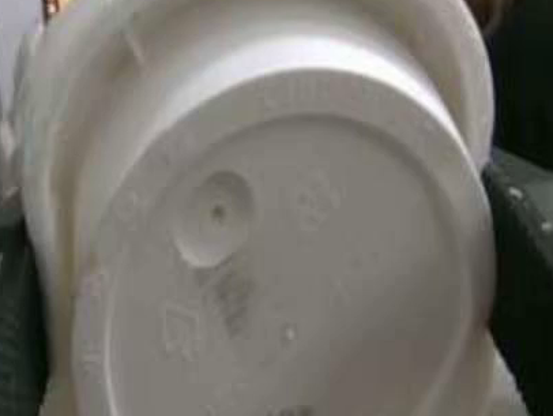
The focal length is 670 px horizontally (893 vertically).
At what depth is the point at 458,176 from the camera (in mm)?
109

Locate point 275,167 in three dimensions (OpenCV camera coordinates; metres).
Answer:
(0.000, -0.005, 0.103)

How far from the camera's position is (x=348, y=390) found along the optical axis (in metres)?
0.120

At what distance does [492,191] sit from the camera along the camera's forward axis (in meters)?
0.117

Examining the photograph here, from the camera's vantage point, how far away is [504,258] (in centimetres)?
11.5

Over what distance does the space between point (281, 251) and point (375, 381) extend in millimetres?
27

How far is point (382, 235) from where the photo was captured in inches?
4.38

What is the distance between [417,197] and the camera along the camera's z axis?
110 mm

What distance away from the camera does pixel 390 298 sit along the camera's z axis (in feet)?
0.379

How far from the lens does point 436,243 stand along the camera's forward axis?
11.4 cm

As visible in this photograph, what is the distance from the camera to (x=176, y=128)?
94 mm

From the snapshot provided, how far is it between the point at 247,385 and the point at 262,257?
0.058 ft

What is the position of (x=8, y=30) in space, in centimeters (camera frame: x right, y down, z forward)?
(-119.7, -59.0, 280.4)

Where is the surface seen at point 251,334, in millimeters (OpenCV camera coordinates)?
(-5, 16, 111)
